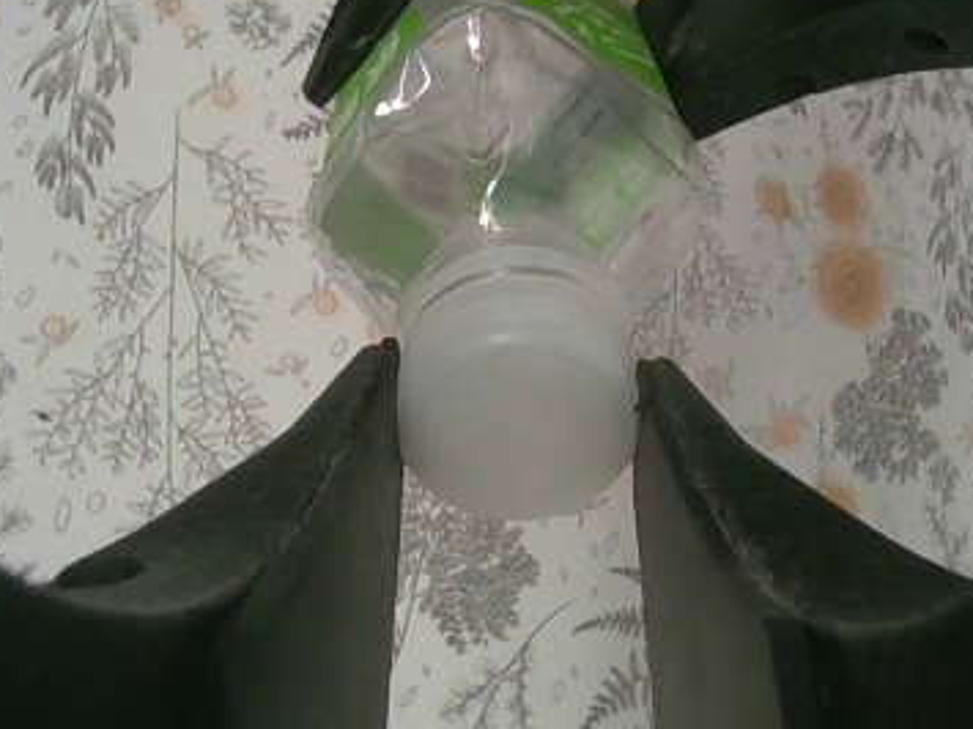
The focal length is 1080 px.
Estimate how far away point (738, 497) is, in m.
0.094
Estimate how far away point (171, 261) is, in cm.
39.6
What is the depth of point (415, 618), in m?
0.400
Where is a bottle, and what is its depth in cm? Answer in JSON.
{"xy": [505, 204], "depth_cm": 16.6}
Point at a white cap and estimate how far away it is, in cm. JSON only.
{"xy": [516, 376], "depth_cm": 13.8}
